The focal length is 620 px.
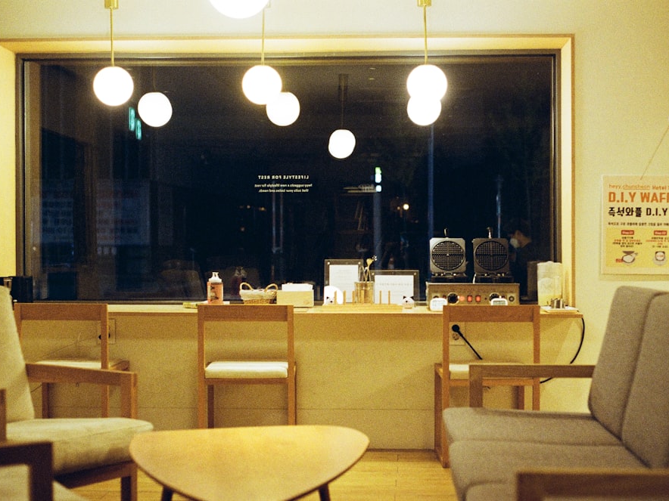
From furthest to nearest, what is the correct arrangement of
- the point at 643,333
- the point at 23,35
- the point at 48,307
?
the point at 23,35 > the point at 48,307 > the point at 643,333

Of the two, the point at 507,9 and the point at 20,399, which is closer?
the point at 20,399

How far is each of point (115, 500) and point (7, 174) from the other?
7.18 ft

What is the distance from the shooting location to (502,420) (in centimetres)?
236

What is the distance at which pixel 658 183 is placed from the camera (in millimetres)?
3532

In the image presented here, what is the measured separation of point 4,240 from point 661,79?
402 cm

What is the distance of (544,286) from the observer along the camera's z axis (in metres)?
3.64

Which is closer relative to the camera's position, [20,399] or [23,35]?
[20,399]

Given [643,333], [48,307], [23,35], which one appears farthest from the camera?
[23,35]

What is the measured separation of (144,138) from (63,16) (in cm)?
84

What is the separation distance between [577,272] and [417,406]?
1214mm

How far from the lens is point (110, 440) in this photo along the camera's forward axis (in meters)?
2.17

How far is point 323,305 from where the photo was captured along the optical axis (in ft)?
12.6

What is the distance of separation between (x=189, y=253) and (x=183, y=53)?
1279 mm

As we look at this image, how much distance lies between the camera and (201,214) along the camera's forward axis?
4.09m

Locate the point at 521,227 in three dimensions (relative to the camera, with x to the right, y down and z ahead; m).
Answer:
(1.19, -0.15, 3.94)

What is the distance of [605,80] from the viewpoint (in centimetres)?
355

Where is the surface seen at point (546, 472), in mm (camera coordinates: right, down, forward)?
(463, 487, 1354)

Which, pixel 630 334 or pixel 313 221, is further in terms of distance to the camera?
pixel 313 221

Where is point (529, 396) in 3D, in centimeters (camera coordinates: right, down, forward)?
(113, 84, 358)

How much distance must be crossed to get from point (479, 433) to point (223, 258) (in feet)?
7.68

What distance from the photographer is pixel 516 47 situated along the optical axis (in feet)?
12.4

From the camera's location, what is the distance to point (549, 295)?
3618 mm
